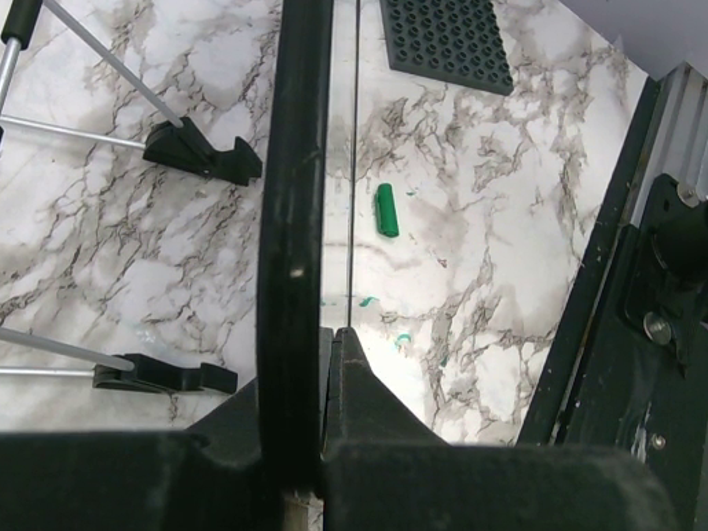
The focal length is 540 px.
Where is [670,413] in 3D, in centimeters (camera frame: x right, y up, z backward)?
(25.9, -12.1, -43.9)

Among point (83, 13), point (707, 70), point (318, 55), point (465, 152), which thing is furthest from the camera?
point (707, 70)

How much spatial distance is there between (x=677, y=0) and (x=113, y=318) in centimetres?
69.1

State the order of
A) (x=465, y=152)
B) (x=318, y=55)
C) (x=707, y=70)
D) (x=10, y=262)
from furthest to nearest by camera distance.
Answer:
(x=707, y=70), (x=465, y=152), (x=10, y=262), (x=318, y=55)

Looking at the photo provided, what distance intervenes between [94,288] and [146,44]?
189mm

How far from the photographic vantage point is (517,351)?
0.41 m

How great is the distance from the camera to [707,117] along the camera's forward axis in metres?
0.65

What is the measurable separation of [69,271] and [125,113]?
4.64 inches

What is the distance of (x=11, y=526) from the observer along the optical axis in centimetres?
3.1

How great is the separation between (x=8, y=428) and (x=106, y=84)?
0.23 metres

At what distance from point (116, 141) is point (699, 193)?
566mm

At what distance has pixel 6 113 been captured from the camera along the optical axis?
326 millimetres

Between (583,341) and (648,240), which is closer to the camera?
(583,341)

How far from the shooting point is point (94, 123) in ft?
1.13

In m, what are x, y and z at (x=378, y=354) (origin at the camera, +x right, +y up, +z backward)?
(0.016, -0.059, -0.361)

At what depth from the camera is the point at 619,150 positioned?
56.2cm

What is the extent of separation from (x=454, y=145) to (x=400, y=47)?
0.328ft

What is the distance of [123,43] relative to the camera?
0.38 metres

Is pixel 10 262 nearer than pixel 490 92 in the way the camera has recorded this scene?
Yes

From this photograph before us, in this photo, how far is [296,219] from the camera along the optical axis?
67 millimetres

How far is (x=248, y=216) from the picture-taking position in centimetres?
36.3

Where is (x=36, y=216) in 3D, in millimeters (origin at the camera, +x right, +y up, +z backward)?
(-185, 28, -309)

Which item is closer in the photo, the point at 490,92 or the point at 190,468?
the point at 190,468
